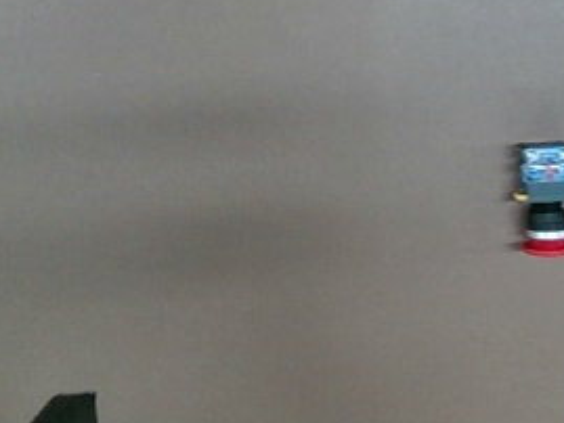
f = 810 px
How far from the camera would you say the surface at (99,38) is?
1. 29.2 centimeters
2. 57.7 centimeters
2. 57.7 centimeters
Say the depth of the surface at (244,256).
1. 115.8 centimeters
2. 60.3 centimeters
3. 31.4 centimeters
2. 60.3 centimeters
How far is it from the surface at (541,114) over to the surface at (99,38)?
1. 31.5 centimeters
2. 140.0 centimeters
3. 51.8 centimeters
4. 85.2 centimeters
1. 31.5 centimeters
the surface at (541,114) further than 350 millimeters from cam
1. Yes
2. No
1. Yes
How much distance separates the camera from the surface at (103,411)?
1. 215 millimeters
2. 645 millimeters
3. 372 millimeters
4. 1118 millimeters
2. 645 millimeters
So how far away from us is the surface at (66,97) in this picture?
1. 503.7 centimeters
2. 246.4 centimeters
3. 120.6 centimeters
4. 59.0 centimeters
4. 59.0 centimeters
